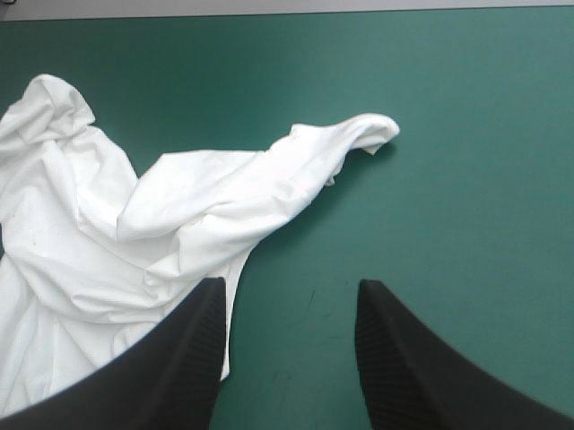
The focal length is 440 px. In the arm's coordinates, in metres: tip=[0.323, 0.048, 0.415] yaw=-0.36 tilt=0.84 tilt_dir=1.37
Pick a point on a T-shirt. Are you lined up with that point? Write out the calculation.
T-shirt: pixel (180, 216)
Going straight down, the gripper lands at: (345, 386)
Gap right in the image ≈ -0.155 m
Gap up in the image ≈ 0.153 m
Image right, in the arm's axes = (cos(yaw), sin(yaw)) = (cos(-0.36), sin(-0.36)) = (0.936, -0.352)
Image up, in the arm's axes = (-sin(yaw), cos(yaw)) = (0.352, 0.936)
Move = gap right × image right + gap up × image up = -0.155 × (0.936, -0.352) + 0.153 × (0.352, 0.936) = (-0.091, 0.198) m
Goal = tip + move = (0.323, 0.048) + (-0.091, 0.198) = (0.232, 0.246) m
Length of the move = √((-0.091)² + 0.198²) = 0.218 m
Lined up (within 0.02 m)? 0.218 ≥ 0.02, so no
